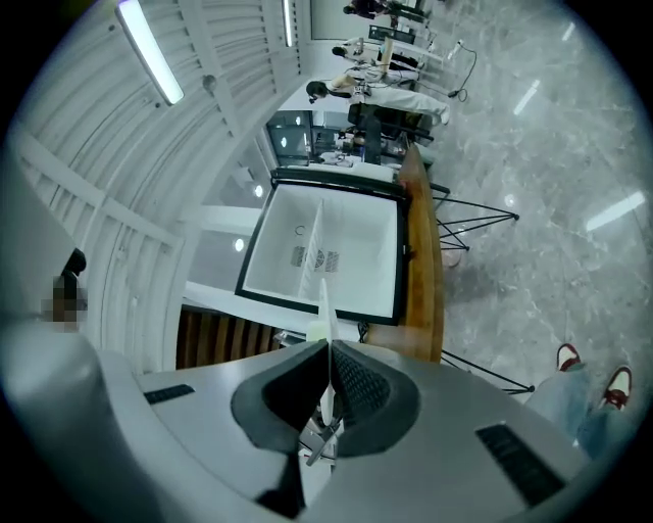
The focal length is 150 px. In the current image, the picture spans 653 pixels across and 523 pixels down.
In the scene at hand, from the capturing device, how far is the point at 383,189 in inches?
27.22

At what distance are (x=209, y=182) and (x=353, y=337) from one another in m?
3.461

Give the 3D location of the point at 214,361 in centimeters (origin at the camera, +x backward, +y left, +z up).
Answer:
(-259.5, 247.1, -211.1)

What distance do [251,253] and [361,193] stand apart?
575mm

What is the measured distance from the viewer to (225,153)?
242.2cm

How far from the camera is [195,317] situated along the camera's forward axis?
2338 mm

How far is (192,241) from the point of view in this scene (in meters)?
2.066

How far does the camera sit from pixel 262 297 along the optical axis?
54.0 cm

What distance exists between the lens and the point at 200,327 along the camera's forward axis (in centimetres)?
246.3

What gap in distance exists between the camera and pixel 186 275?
201.8 centimetres

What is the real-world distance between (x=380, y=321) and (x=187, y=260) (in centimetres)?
293.2

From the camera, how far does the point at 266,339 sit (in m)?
3.556

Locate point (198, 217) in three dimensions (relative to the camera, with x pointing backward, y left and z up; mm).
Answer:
(-2003, 2087, 767)
